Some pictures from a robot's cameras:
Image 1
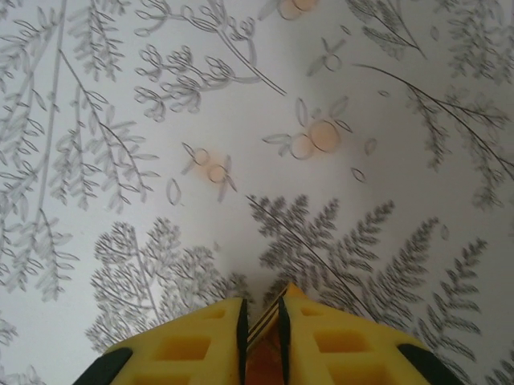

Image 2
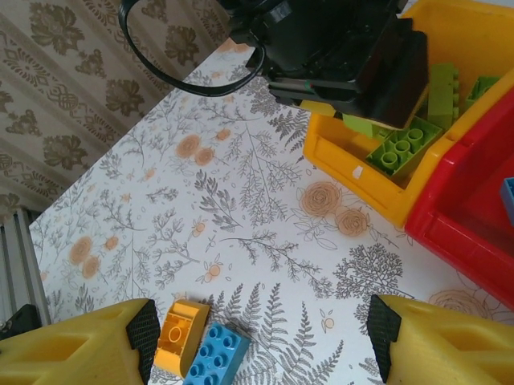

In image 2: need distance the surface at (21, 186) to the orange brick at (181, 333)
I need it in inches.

17.4

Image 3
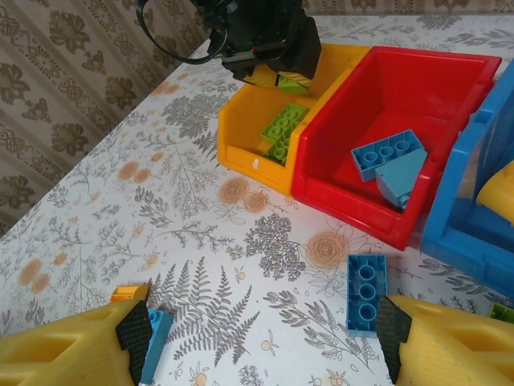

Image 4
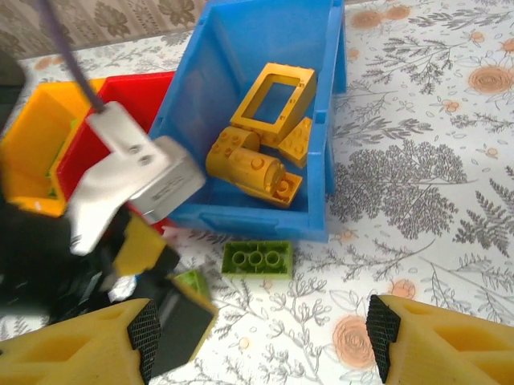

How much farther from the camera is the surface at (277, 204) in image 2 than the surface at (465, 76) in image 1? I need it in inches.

8.1

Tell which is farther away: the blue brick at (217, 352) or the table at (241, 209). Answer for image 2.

table

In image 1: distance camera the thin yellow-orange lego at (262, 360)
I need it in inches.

4.3

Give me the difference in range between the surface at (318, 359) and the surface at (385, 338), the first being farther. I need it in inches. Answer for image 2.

6.3

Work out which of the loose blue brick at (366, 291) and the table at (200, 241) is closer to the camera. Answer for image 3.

loose blue brick

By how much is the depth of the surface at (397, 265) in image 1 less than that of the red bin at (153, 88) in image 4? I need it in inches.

10.4

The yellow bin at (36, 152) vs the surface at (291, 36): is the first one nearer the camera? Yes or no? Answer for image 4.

no

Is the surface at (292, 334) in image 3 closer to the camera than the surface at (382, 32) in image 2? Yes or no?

no

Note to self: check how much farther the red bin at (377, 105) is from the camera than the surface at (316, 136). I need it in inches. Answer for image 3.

2.4

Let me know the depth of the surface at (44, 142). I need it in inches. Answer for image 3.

23.4

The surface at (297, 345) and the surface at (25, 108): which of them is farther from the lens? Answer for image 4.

surface at (25, 108)

